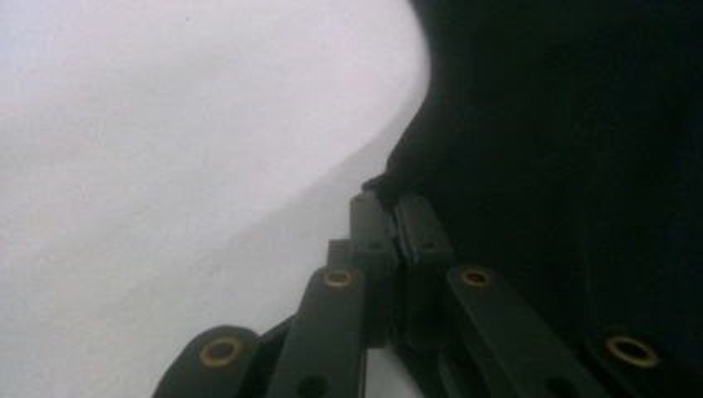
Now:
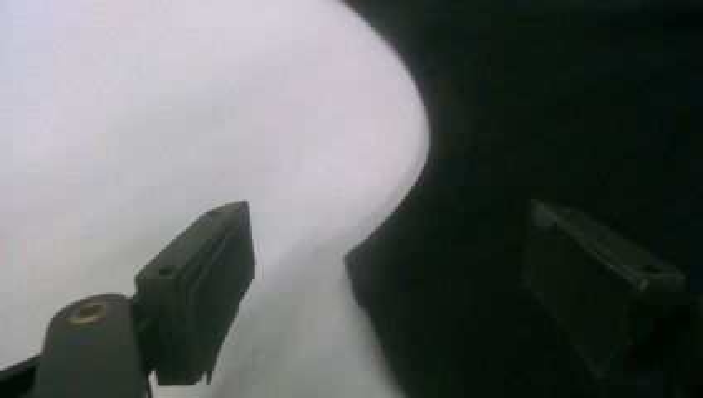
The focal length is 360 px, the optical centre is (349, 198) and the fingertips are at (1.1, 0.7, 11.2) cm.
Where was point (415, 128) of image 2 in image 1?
[409, 58]
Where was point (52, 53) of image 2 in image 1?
out of view
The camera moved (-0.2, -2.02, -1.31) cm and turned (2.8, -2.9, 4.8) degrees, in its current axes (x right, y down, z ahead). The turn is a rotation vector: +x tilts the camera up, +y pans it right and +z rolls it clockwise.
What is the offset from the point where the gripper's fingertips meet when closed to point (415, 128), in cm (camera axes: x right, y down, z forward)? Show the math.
Match in image 1: (409, 58)
Lens distortion: small
Corrected for the turn = (409, 58) rotated by (-2.8, 2.9, -4.8) degrees = (415, 72)
Parallax in y = 72 - 128 = -56 px
Pixels from centre = 72 - 198 = -126 px
Depth = (focal length * move down - pixels from centre * move ahead) / parallax = (360 * (-2.02) - (-126) * (-1.31)) / (-56) = (-727.2 - 165.06) / (-56) = -892.26 / (-56) = 15.9 cm
Right of the camera = (x - centre x) * depth / focal length = (415 - 349) * 15.9 / 360 = 2.9 cm
Down from the camera = (y - centre y) * depth / focal length = (128 - 198) * 15.9 / 360 = -3.1 cm
Offset = (right, down, depth) - fingertips = (2.9, -3.1, 15.9) - (1.1, 0.7, 11.2) = (1.8, -3.8, 4.7) cm
Between the fingers? no
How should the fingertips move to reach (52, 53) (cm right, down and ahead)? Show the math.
Match in image 1: out of view, so can't triangulate
Estimated depth ≈ 15.5 cm
Right of the camera ≈ -13.0 cm
Down from the camera ≈ -6.3 cm
Offset = (right, down, depth) - fingertips = (-13.0, -6.3, 15.5) - (1.1, 0.7, 11.2) = (-14.1, -7.0, 4.3) cm
Between the fingers? no
